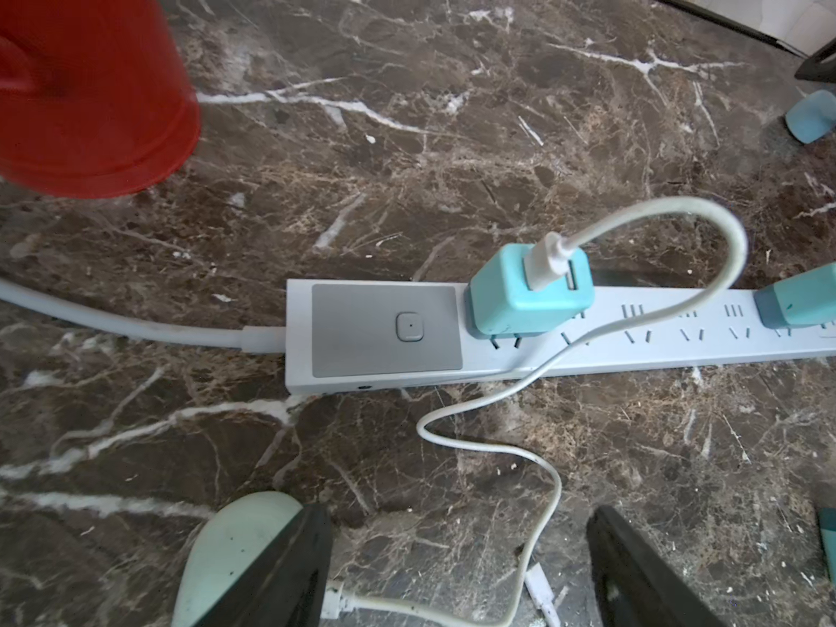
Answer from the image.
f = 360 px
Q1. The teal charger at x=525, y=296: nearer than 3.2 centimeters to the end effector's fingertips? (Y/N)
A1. N

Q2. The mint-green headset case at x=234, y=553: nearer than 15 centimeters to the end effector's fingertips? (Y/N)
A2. Y

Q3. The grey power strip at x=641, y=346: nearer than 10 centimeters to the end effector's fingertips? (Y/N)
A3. N

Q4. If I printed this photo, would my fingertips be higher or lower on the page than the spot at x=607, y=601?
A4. higher

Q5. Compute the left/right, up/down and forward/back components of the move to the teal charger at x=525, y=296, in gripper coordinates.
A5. right by 2.6 centimeters, up by 3.6 centimeters, forward by 6.1 centimeters

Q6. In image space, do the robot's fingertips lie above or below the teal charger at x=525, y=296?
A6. below

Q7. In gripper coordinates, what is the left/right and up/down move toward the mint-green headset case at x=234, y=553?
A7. left by 7.7 centimeters, down by 3.7 centimeters

